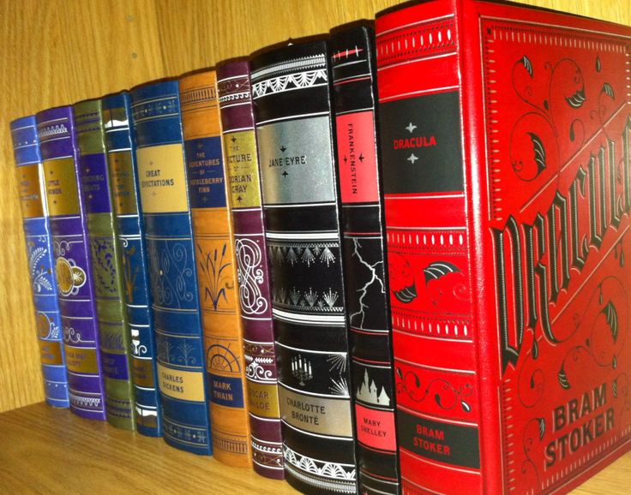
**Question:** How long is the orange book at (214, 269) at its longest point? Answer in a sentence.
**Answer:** End to end, the orange book at (214, 269) spans about 20.3 centimetres.

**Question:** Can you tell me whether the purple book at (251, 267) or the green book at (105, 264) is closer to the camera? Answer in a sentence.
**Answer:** Checking the purple book at (251, 267) against the green book at (105, 264), the one with less depth is the purple book.

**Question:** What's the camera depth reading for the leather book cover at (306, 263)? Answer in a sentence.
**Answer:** The scene depth at the leather book cover at (306, 263) is 46.8 centimetres.

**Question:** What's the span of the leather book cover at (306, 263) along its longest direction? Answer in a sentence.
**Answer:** At its longest, the leather book cover at (306, 263) measures roughly 21.0 centimetres.

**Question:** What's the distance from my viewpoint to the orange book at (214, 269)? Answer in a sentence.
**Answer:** The camera's distance to the orange book at (214, 269) comes out to 51.5 centimetres.

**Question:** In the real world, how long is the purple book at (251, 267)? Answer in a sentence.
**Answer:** Based on the photo, the length of the purple book at (251, 267) is estimated at 20.8 centimetres.

